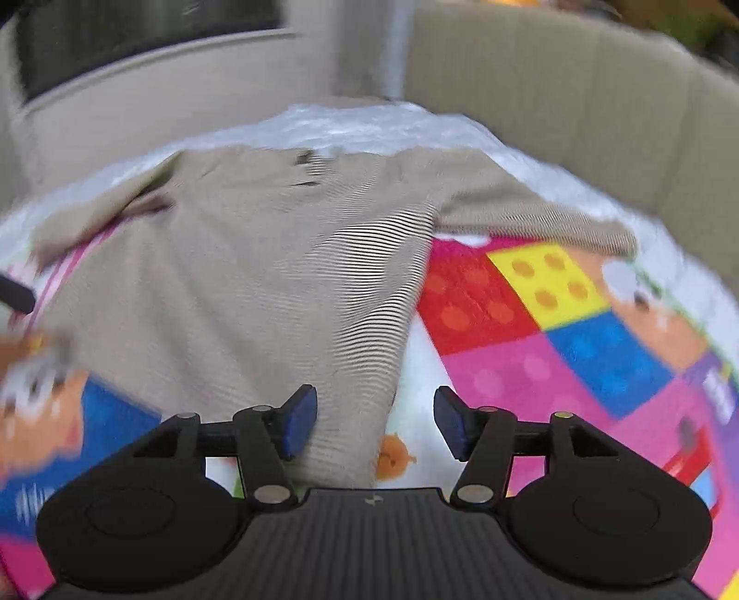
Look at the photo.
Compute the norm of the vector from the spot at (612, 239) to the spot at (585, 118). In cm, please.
30.0 centimeters
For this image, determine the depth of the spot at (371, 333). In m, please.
0.212 meters
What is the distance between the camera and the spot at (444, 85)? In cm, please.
70.0 centimeters
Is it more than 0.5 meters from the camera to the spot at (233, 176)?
no
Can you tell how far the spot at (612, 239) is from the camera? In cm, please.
33.7 centimeters
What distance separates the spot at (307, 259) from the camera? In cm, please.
27.1 centimeters
